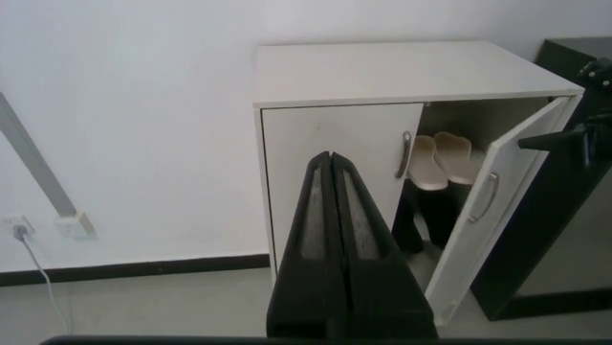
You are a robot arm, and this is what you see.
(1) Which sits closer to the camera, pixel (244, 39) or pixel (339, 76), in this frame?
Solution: pixel (339, 76)
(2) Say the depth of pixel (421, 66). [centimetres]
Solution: roughly 51.6 cm
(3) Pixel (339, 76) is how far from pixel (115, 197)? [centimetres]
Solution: roughly 67.7 cm
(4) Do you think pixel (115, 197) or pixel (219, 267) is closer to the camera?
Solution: pixel (115, 197)
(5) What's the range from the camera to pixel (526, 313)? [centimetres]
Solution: roughly 91.9 cm
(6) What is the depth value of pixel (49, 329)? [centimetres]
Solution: roughly 89.8 cm
